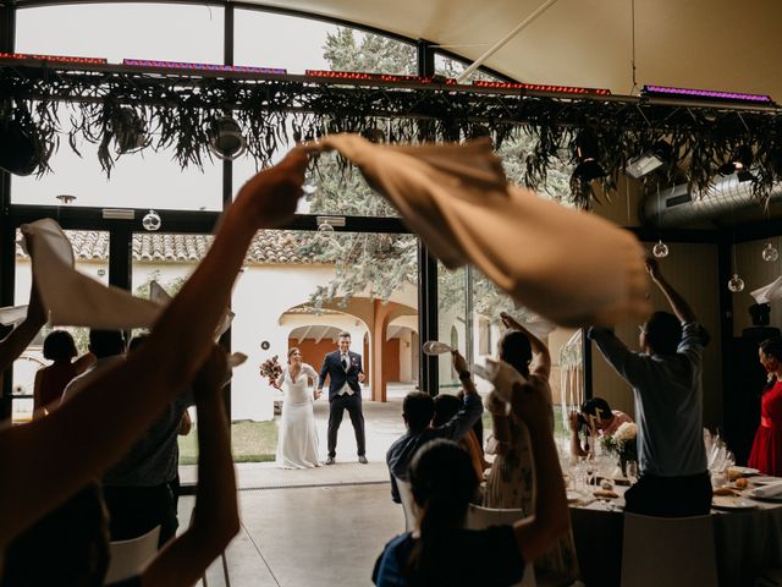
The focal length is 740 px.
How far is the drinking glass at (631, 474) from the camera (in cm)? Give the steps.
Endpoints: (629, 461), (630, 485)
Real span ≈ 14.2 cm
Apparent span = sqrt((630 - 629)^2 + (485 - 461)^2) = 24 px
Distance from the camera = focal length * real span / apparent span = 740 * 14.2 / 24 = 437.8 cm
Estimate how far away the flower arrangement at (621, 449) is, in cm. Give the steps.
Endpoints: (624, 421), (624, 472)
Real span ≈ 29.0 cm
Apparent span = 472 - 421 = 51 px
Distance from the camera = focal length * real span / apparent span = 740 * 29.0 / 51 = 420.8 cm
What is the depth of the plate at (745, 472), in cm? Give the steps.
Endpoints: (727, 475), (758, 472)
Real span ≈ 19.7 cm
Apparent span = sqrt((758 - 727)^2 + (475 - 472)^2) = 31 px
Distance from the camera = focal length * real span / apparent span = 740 * 19.7 / 31 = 470.3 cm
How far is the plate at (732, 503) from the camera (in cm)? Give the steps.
Endpoints: (711, 503), (757, 503)
Real span ≈ 22.6 cm
Apparent span = 757 - 711 = 46 px
Distance from the camera = focal length * real span / apparent span = 740 * 22.6 / 46 = 363.6 cm
